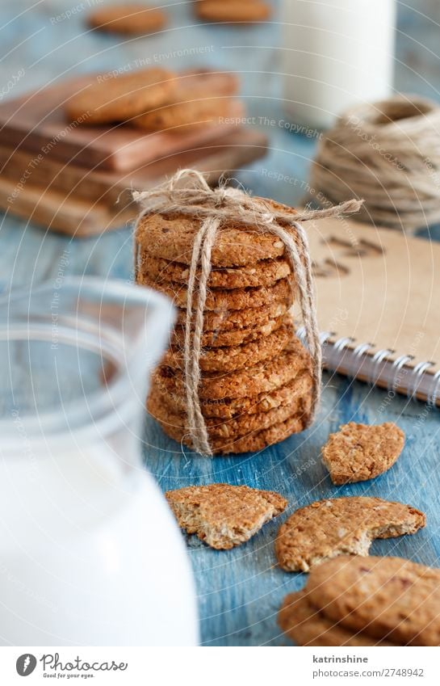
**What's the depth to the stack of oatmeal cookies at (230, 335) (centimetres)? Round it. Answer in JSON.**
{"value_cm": 49}

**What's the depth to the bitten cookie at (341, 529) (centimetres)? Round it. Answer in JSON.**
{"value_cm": 46}

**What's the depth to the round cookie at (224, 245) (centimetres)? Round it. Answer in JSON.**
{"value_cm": 48}

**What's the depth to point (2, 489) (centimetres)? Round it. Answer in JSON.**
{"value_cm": 42}

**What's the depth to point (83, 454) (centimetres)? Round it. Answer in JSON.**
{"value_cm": 42}

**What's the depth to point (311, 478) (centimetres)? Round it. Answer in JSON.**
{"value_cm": 50}

